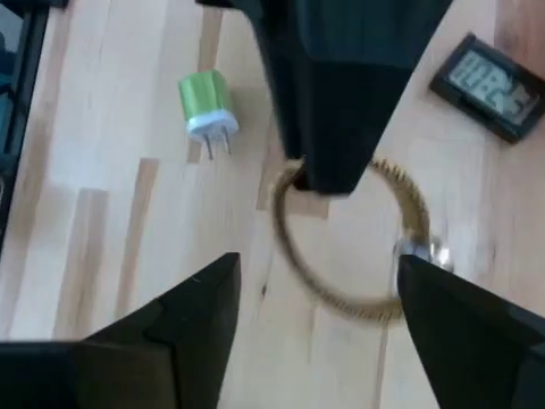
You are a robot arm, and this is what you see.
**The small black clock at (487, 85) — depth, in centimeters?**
approximately 21.0 cm

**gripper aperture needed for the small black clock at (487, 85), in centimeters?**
approximately 3.6 cm

